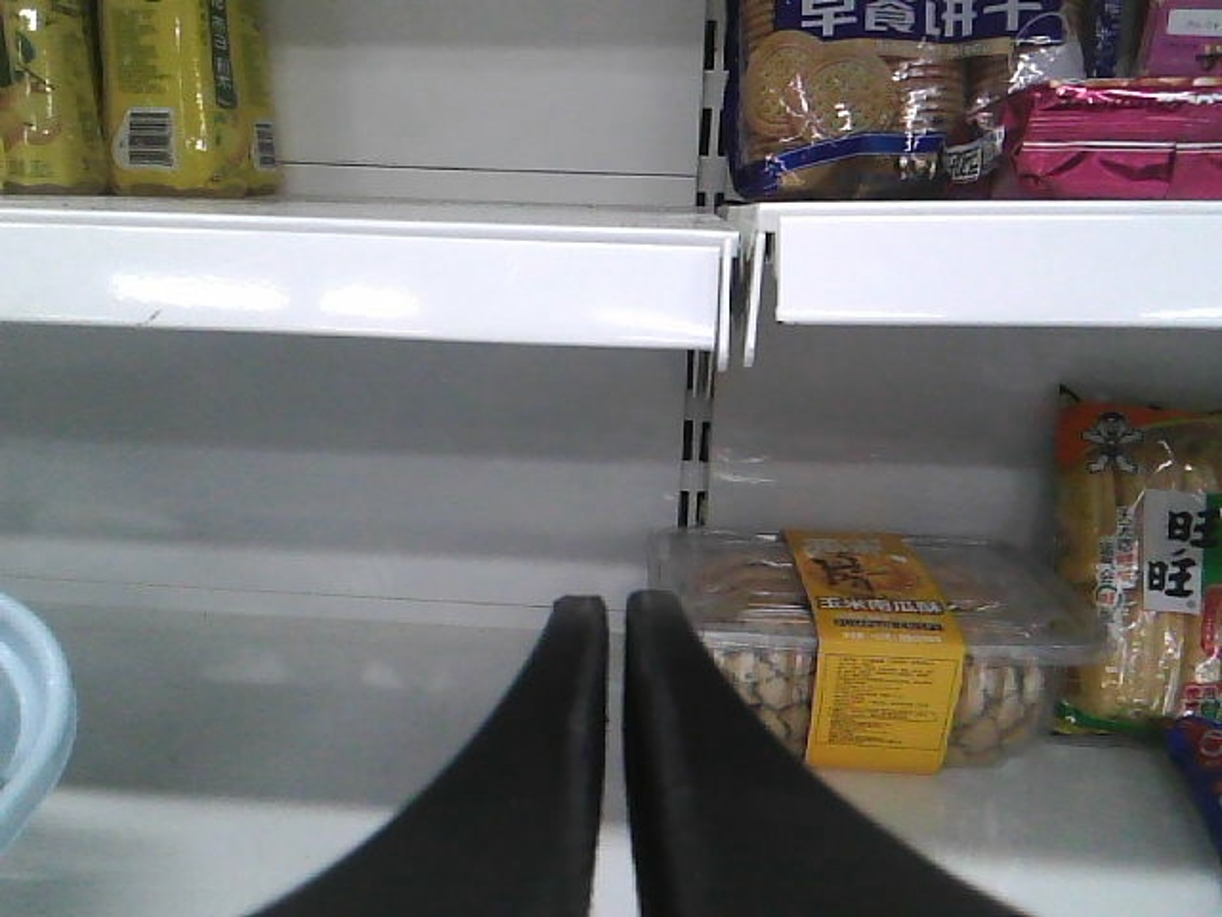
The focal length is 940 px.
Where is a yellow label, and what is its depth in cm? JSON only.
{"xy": [888, 673], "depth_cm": 48.3}
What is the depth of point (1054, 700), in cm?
50.9
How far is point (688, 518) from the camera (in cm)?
64.9
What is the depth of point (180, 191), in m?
0.48
